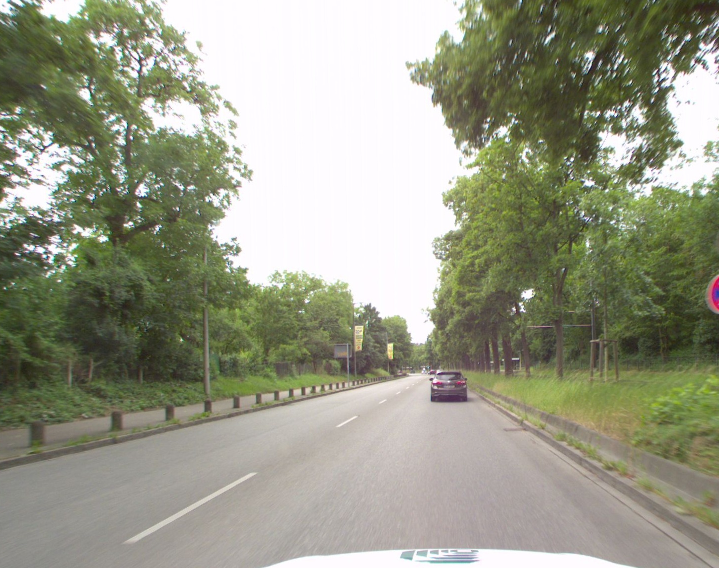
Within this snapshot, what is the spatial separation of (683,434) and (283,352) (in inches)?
1681

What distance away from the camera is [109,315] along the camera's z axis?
2217 cm

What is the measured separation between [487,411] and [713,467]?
1211cm

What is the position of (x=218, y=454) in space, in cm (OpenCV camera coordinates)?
(-259, 316, 914)

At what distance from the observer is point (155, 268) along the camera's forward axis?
24836 millimetres

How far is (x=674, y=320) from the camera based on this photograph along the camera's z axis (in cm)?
3371

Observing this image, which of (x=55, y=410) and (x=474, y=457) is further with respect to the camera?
(x=55, y=410)

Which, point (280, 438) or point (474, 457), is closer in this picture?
point (474, 457)

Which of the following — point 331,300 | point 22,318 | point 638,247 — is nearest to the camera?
point 638,247

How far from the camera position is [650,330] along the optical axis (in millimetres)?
37754

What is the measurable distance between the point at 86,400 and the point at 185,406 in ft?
13.4

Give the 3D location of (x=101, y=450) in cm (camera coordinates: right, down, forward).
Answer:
(-553, 363, 1102)

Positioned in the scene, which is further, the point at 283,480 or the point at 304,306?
the point at 304,306

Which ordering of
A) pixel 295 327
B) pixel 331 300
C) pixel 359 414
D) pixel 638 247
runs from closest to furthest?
1. pixel 638 247
2. pixel 359 414
3. pixel 295 327
4. pixel 331 300

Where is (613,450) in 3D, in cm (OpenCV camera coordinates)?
(383, 242, 649)

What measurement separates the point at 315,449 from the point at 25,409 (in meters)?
11.5

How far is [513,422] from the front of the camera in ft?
41.7

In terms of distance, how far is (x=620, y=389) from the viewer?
827cm

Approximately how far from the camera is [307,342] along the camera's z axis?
5479 centimetres

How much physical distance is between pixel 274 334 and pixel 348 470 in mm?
45753

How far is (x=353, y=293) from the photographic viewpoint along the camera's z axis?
3119 inches

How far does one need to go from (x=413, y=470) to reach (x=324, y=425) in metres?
6.86

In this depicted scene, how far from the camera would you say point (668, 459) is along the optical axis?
5.04 m
